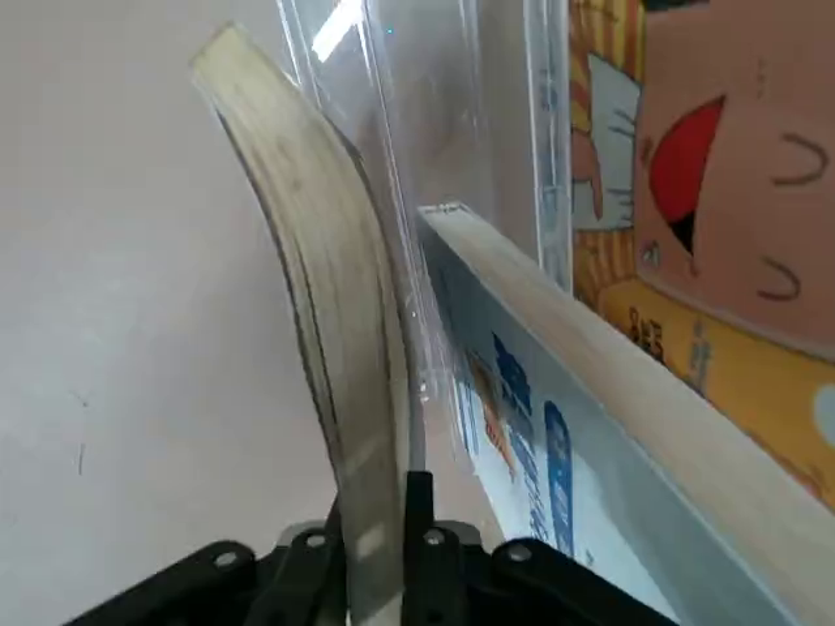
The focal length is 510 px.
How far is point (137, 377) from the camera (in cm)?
42.3
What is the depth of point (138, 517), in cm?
51.1
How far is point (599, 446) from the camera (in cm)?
13.2
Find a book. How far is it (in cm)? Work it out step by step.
Position in the image: (303, 168)
Endpoints: (257, 49), (401, 546)
Size in the image = √((401 - 257)² + (546 - 49)²) = 517 px
Real size ≈ 11.4 cm
Depth = focal length × real size / size in the image = 510 × 11.4 / 517 = 11.2 cm
